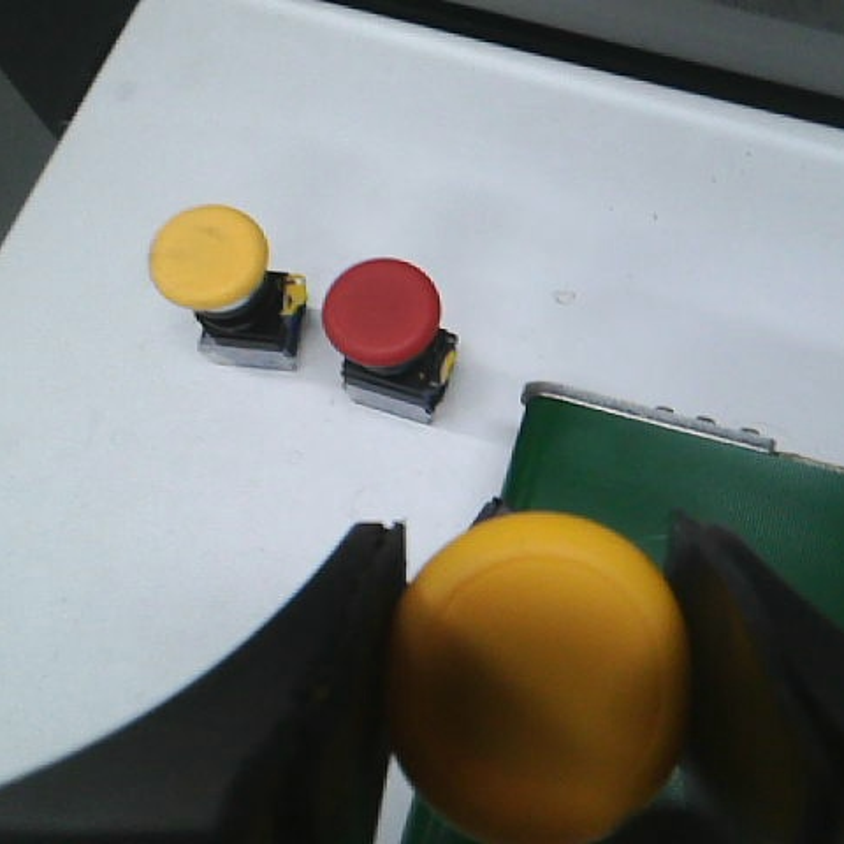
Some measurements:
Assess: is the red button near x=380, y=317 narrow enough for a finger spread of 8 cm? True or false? true
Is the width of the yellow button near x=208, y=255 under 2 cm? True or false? false
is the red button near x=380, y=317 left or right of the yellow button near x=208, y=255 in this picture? right
